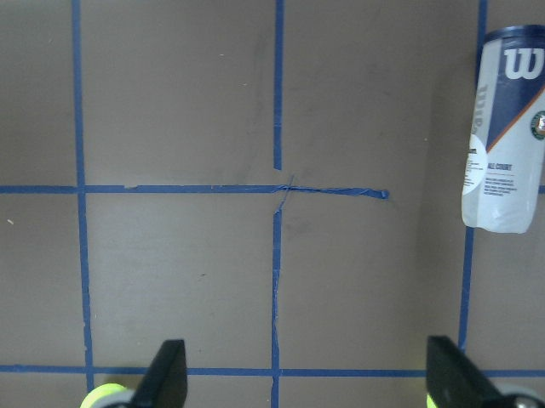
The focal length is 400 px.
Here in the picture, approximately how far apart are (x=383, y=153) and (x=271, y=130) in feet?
0.455

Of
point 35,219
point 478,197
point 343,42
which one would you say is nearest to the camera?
point 478,197

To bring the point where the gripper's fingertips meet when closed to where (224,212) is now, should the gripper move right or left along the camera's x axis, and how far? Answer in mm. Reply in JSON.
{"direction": "left", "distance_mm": 73}

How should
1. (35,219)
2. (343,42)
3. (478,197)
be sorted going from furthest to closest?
(35,219), (343,42), (478,197)

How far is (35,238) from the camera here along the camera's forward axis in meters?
0.498

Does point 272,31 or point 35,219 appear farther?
point 35,219

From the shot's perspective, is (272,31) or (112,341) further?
(112,341)

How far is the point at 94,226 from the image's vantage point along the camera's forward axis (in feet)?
1.624

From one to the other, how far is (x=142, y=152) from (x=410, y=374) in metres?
0.439

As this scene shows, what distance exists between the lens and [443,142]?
47.6cm

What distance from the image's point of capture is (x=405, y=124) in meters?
0.474

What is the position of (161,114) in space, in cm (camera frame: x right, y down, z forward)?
(-13.6, -11.1, 47.8)

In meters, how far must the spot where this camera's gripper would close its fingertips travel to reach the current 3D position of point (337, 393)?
0.404

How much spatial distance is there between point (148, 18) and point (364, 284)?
1.363 ft

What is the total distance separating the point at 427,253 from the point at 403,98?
193 mm

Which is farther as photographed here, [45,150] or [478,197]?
[45,150]

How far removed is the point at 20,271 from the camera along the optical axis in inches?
19.83

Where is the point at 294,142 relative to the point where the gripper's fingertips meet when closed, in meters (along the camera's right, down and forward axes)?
(0.013, -0.134, 0.318)

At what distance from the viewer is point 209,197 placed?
488 millimetres

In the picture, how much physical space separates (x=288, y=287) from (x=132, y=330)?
20.8 cm

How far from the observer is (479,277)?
1.615 feet

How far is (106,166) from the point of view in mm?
487

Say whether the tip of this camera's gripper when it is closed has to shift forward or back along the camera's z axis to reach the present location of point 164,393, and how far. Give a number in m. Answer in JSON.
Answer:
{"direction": "back", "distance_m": 0.042}

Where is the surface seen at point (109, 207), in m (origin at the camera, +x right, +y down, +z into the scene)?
(-0.204, 0.003, 0.492)

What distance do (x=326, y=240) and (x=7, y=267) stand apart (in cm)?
40.8

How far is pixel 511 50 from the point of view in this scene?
1.322 ft

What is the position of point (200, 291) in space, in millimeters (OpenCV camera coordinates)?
(-93, 110, 501)
